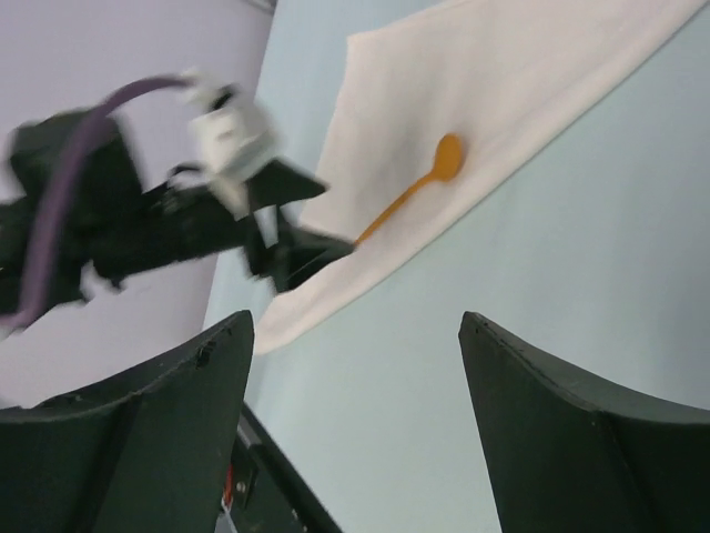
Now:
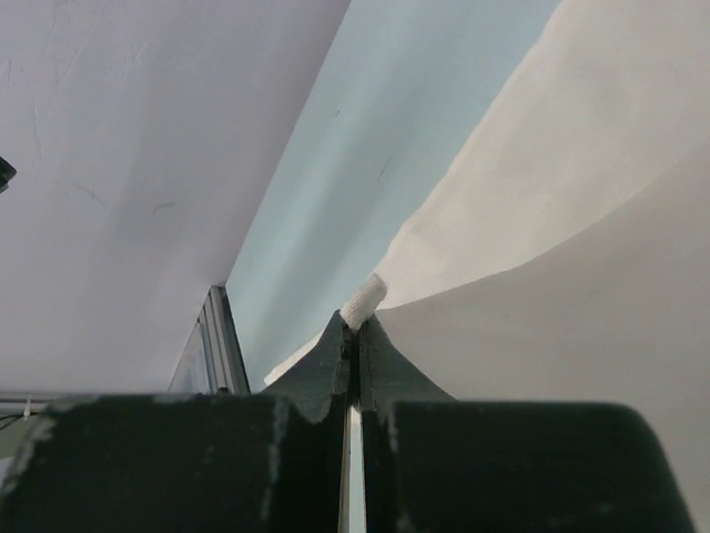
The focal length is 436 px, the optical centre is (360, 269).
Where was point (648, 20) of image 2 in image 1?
[366, 91]
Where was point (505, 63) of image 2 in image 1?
[326, 126]
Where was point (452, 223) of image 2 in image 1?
[321, 206]
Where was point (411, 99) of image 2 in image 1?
[290, 162]
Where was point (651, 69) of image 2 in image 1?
[371, 107]
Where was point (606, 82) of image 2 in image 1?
[360, 117]
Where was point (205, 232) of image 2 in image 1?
[177, 306]
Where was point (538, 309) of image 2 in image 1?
[360, 215]
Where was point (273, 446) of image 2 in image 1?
on the gripper
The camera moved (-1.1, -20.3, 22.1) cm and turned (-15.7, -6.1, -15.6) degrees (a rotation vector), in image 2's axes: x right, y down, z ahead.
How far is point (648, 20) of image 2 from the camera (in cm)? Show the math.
Same point in image 1: (366, 91)
Lens distortion: small
Without the rotation = (366, 91) rotated by (15.7, 6.1, 15.6) degrees = (493, -56)
Shift in x = 493 - 648 = -155 px
Pixels from centre = 493 - 360 = 133 px
Depth = (focal length * move right - pixels from centre * move ahead) / shift = (436 * (-1.1) - 133 * 22.1) / (-155) = (-479.6 - 2939.3) / (-155) = -3418.9 / (-155) = 22.1 cm
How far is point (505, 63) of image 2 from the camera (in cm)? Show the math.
Same point in image 1: (326, 126)
Lens distortion: small
Without the rotation = (326, 126) rotated by (15.7, 6.1, 15.6) degrees = (434, -21)
Shift in y = -21 - 63 = -84 px
Pixels from centre = -21 - 269 = -290 px
Depth = (focal length * move down - pixels from centre * move ahead) / shift = (436 * (-20.3) - (-290) * 22.1) / (-84) = (-8850.8 - (-6409)) / (-84) = -2441.8 / (-84) = 29.1 cm
